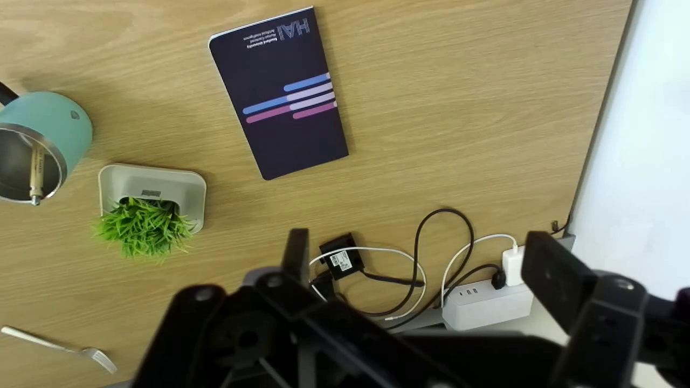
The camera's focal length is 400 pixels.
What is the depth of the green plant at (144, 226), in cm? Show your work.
Actual span ~ 7.9 cm
Edge pixels: (140, 256), (149, 200)
Span in pixels = sqrt((149 - 140)**2 + (256 - 200)**2) = 57 px
Distance from the camera = focal length * actual span / span in pixels = 400 * 7.9 / 57 = 55.4 cm
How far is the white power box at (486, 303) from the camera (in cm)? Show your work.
Actual span ~ 9.8 cm
Edge pixels: (482, 281), (491, 324)
Span in pixels = sqrt((491 - 482)**2 + (324 - 281)**2) = 44 px
Distance from the camera = focal length * actual span / span in pixels = 400 * 9.8 / 44 = 89.1 cm
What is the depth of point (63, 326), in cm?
69.7
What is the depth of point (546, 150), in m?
0.680
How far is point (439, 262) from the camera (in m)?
0.787
